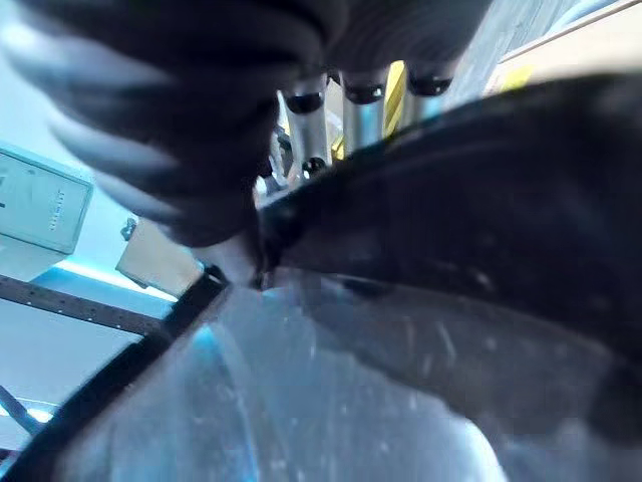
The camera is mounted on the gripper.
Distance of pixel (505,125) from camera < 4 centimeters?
no
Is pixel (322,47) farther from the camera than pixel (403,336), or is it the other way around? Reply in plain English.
Pixel (403,336), by depth.
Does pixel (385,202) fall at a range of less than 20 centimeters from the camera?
yes
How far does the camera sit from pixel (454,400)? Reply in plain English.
Its depth is about 8.5 centimeters.
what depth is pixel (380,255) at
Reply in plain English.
I'd estimate 9.5 centimeters.
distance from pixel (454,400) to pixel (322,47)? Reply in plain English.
approx 9.2 centimeters
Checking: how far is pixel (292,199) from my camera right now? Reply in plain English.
8.8 centimeters from the camera.
